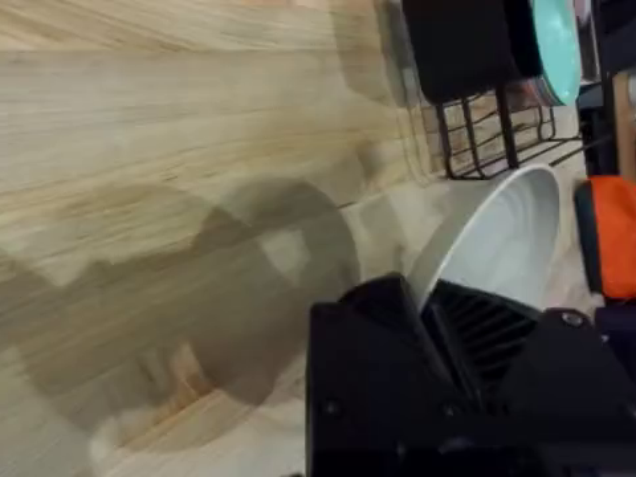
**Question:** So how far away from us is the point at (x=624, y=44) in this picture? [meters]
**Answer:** roughly 1.332m

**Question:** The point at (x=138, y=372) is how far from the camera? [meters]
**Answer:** roughly 0.290m

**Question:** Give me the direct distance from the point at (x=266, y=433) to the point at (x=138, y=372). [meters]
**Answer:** roughly 0.118m

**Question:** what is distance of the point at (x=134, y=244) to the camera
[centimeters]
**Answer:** roughly 29.2cm

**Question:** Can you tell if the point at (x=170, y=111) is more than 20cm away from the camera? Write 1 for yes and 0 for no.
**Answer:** 1

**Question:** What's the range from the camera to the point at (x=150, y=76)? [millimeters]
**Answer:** roughly 307mm

